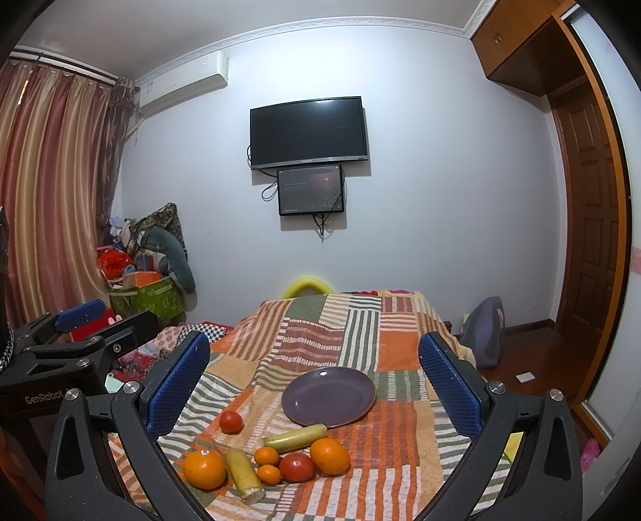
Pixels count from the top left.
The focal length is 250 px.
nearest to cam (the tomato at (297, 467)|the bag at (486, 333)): the tomato
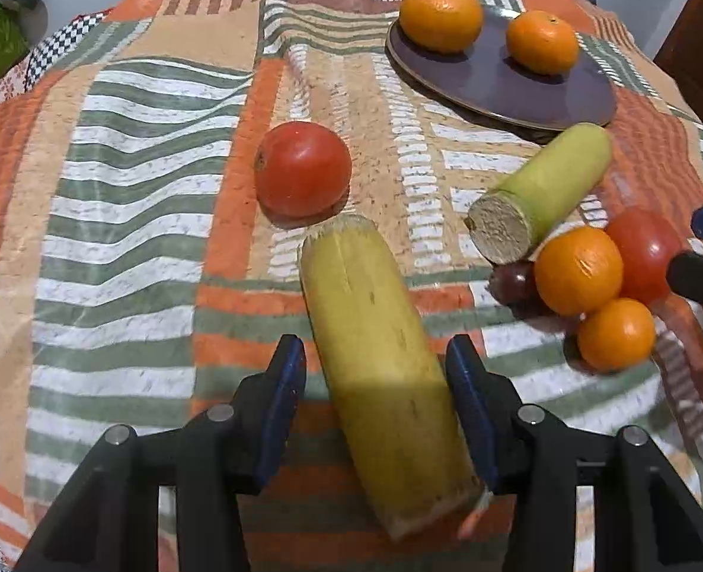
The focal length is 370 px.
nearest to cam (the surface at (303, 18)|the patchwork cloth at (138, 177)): the patchwork cloth at (138, 177)
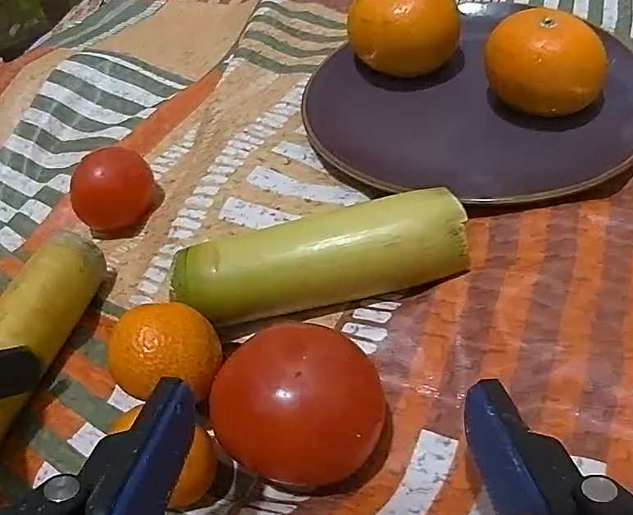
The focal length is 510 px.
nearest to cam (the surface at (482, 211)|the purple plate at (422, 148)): the surface at (482, 211)
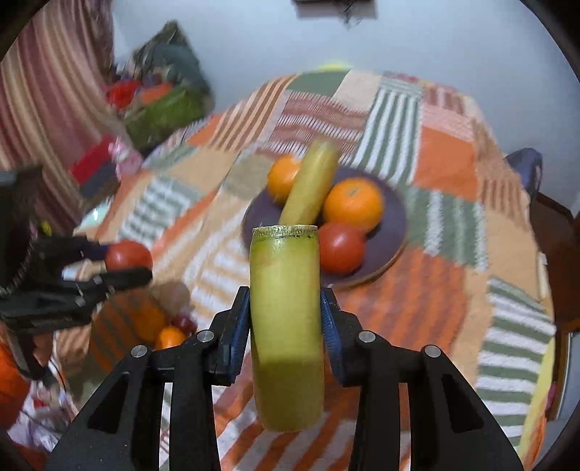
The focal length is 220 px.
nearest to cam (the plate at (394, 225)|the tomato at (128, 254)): the tomato
